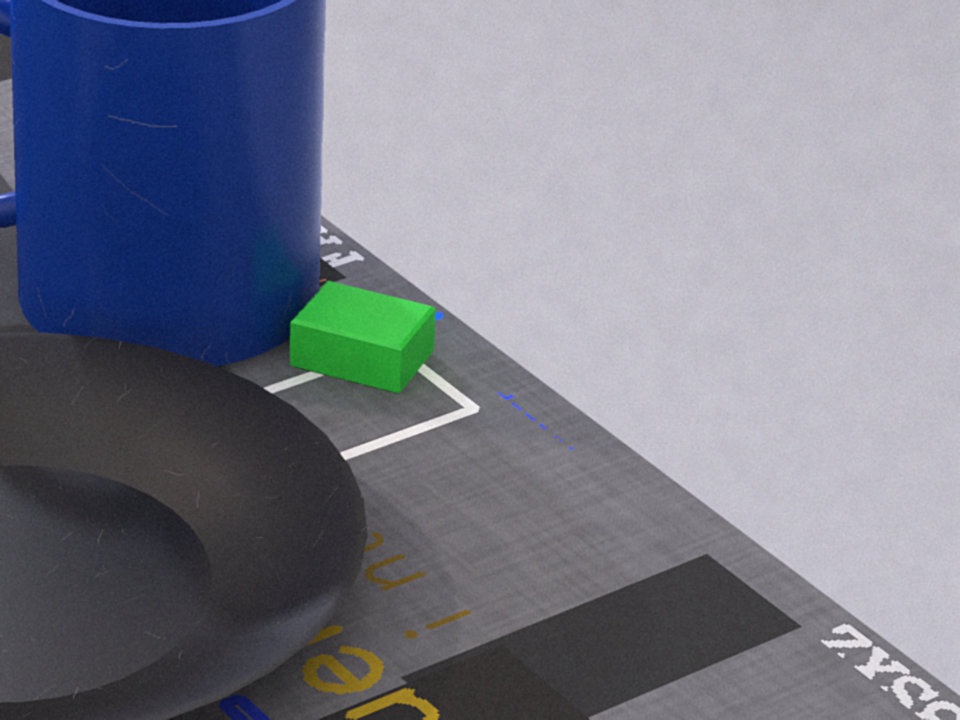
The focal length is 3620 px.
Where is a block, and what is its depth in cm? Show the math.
Pixel: (362, 337)
Edge pixels: (293, 319), (430, 353)
Span in pixels = √((430 - 293)² + (353 - 319)²) = 141 px
True span ≈ 4.2 cm
Depth = focal length · true span / span in pixels = 3620 · 4.2 / 141 = 107.8 cm
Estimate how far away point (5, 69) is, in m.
1.20
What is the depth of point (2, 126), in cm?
116.9
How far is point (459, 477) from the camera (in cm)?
100.8
